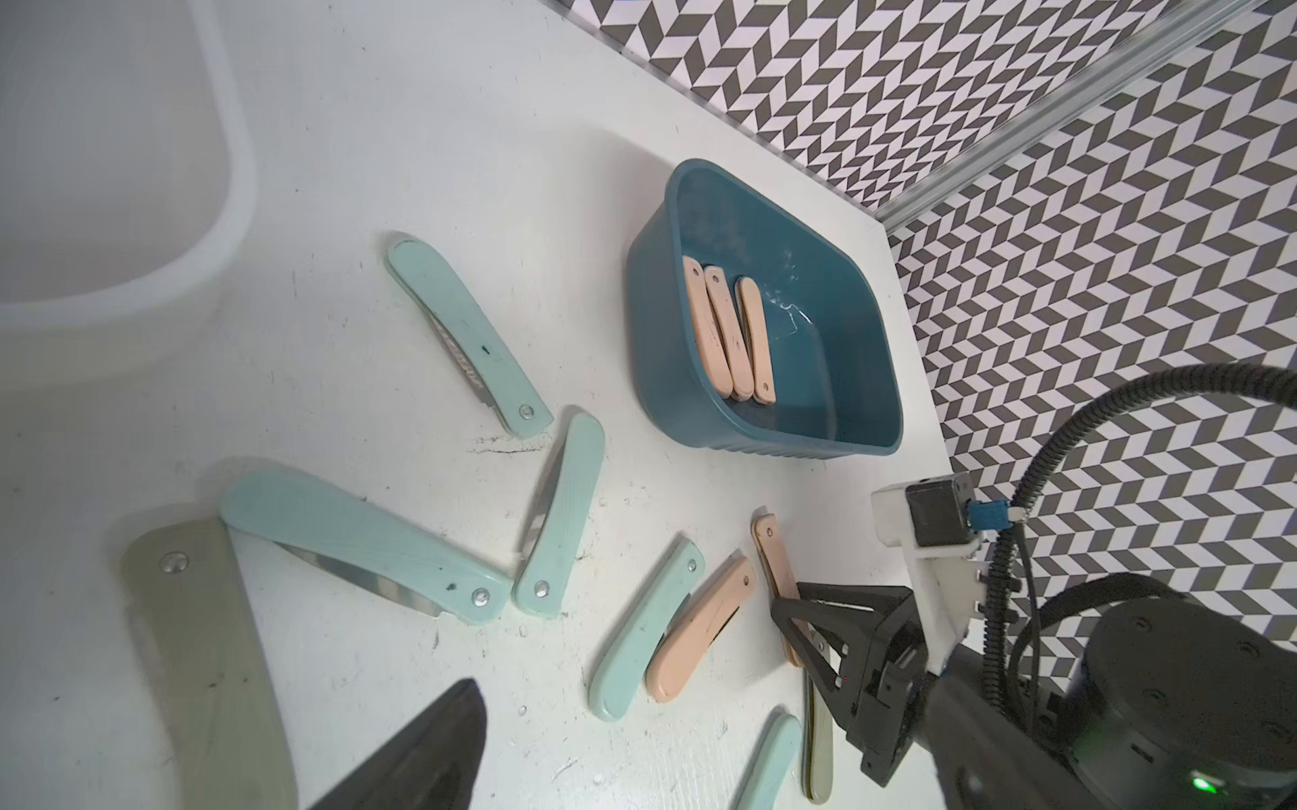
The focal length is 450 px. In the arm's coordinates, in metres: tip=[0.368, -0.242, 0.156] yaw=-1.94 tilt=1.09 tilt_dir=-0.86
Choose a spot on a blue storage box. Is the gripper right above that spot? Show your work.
Blue storage box: pixel (835, 412)
Where the gripper would land: (468, 670)
Offset right in the image ≈ 0.296 m
Offset up in the image ≈ 0.203 m
Image right, in the arm's axes = (cos(yaw), sin(yaw)) = (cos(-1.94), sin(-1.94)) = (-0.361, -0.933)
Image up, in the arm's axes = (-sin(yaw), cos(yaw)) = (0.933, -0.361)
Move = offset right × image right + offset up × image up = 0.296 × (-0.361, -0.933) + 0.203 × (0.933, -0.361) = (0.083, -0.349) m
Goal = tip + move = (0.368, -0.242) + (0.083, -0.349) = (0.451, -0.591) m
Length of the move = √(0.083² + (-0.349)²) = 0.359 m
Lined up (within 0.02 m)? 0.359 ≥ 0.02, so no
